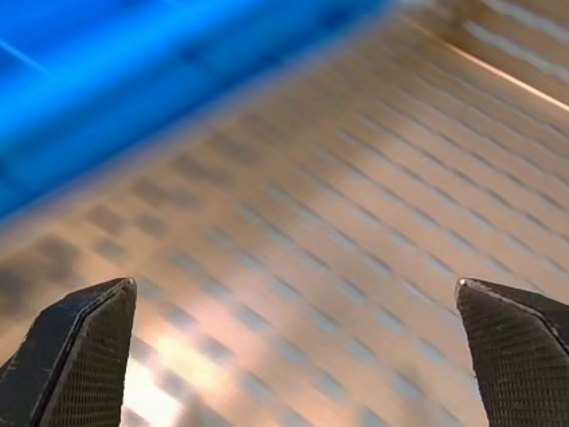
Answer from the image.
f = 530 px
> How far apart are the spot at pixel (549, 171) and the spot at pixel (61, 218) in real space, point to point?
Around 19.9 cm, point to point.
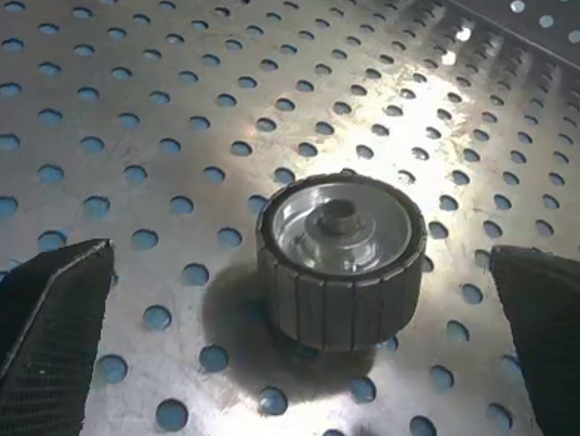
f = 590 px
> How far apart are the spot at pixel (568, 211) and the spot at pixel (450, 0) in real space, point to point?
Around 13.2 cm, point to point.
